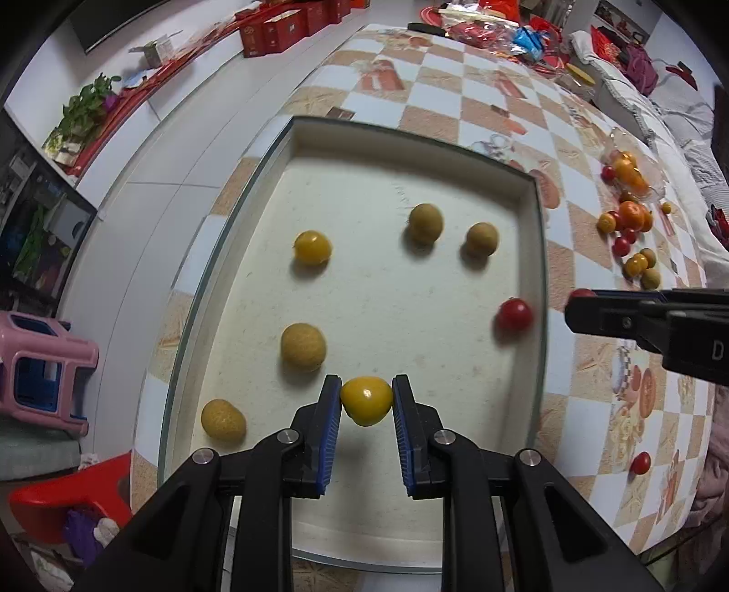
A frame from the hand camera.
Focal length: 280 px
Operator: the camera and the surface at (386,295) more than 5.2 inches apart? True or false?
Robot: True.
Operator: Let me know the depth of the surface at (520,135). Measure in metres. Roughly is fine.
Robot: 0.25 metres.
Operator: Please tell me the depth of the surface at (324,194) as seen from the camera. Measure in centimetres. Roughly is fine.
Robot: 20 centimetres.
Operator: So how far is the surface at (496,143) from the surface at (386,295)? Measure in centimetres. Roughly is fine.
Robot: 22 centimetres.
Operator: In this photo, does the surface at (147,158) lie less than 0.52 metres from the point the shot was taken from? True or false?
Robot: False.
